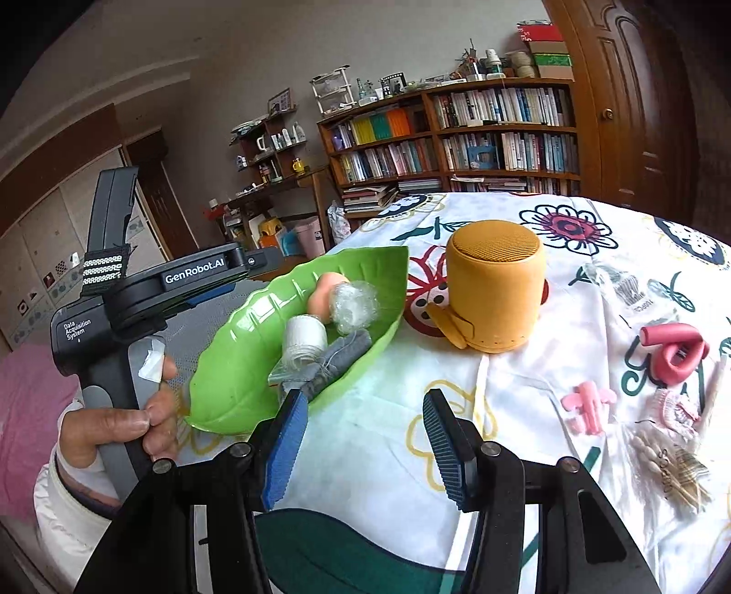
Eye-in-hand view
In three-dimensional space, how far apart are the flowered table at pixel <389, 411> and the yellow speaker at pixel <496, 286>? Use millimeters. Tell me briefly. Roughly 110 millimetres.
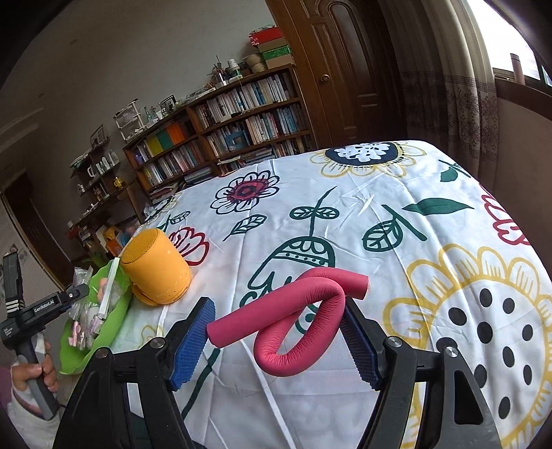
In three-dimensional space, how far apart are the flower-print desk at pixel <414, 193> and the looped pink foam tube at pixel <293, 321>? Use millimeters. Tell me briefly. Roughly 259 millimetres.
